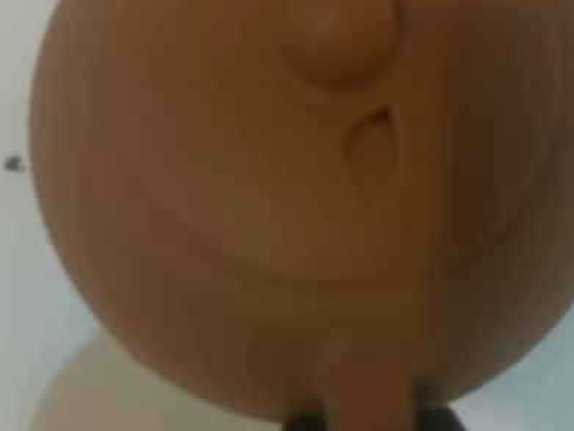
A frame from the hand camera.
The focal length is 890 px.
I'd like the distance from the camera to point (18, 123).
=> Approx. 13.3 in
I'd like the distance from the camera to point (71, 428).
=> Approx. 12.1 in
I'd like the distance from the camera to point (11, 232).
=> Approx. 12.8 in
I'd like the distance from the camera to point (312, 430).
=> Approx. 4.3 in
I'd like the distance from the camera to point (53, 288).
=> Approx. 12.7 in
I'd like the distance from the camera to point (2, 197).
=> Approx. 12.9 in
